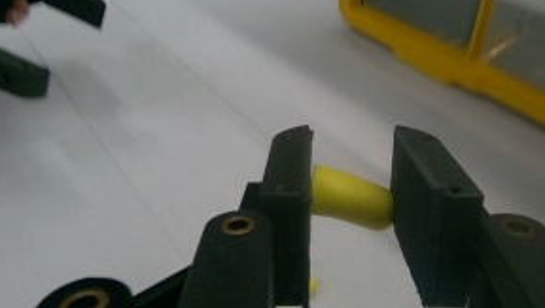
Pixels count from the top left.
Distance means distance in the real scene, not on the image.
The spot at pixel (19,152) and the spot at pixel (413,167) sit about 30.4 cm from each other.
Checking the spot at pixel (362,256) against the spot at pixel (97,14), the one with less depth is the spot at pixel (362,256).
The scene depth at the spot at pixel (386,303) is 20.2 cm.
